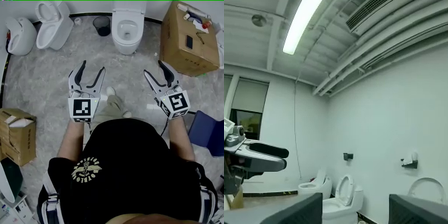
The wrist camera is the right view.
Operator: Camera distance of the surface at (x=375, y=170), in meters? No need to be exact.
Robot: 1.44 meters.
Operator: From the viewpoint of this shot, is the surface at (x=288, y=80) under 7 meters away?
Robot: Yes.
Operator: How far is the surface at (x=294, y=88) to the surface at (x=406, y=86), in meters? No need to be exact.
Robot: 2.58 meters.
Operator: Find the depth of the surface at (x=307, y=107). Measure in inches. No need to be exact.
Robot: 120 inches.
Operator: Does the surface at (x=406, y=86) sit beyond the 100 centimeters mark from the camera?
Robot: Yes.
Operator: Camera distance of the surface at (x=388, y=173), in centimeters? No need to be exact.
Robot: 125 centimeters.
